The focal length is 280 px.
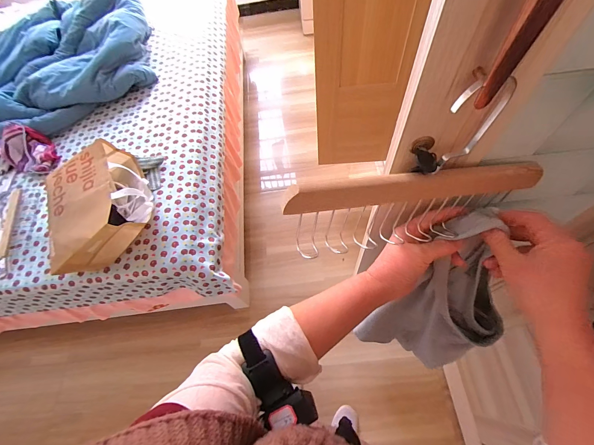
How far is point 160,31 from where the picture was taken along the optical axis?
4.592 feet

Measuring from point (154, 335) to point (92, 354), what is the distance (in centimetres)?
26.0

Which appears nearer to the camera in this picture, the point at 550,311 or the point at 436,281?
the point at 550,311

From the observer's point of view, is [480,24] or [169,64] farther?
[169,64]

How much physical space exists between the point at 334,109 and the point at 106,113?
3.088ft

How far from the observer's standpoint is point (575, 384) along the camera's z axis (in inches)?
9.02

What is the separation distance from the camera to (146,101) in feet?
3.918

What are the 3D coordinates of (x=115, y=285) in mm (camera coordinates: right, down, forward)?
(-570, 198, 891)

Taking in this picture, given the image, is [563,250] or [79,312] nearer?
[563,250]

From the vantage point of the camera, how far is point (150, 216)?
2.993 feet

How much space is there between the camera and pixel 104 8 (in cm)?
131.7

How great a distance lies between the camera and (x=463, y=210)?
0.322 meters

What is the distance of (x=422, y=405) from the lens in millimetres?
1079

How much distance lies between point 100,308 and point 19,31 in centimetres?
133.7

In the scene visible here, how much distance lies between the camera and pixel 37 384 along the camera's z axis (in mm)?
1276

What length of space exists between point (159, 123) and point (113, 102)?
25.8cm

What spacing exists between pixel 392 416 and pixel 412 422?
74 millimetres

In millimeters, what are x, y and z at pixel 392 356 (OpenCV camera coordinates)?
(389, 543, 1150)

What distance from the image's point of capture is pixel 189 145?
107.8cm

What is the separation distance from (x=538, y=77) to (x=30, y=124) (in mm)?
1515

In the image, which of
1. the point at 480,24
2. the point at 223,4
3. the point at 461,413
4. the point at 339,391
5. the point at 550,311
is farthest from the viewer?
the point at 223,4

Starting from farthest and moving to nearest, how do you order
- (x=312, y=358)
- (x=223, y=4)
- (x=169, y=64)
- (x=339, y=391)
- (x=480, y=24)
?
(x=223, y=4) → (x=169, y=64) → (x=339, y=391) → (x=312, y=358) → (x=480, y=24)

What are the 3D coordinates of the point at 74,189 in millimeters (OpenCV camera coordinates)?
(-653, -97, 833)
